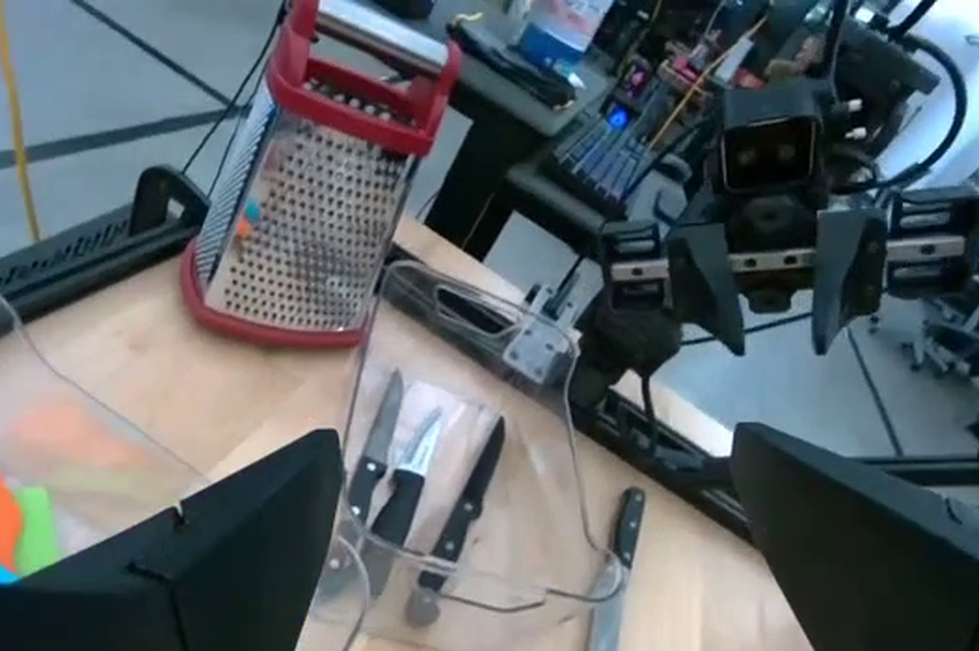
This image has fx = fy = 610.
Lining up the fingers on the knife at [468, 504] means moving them 0.7 in to the left and 8.4 in down.
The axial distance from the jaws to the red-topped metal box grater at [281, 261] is 13.4 in.
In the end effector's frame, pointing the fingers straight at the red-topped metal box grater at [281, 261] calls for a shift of 6.1 in to the left and 1.6 in down.
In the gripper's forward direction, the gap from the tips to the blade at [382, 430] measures 12.6 in.
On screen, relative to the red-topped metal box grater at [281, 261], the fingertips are lower.
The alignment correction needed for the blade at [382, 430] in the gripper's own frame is 3.3 in to the left and 6.7 in down.
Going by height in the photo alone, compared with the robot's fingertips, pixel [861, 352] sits higher.
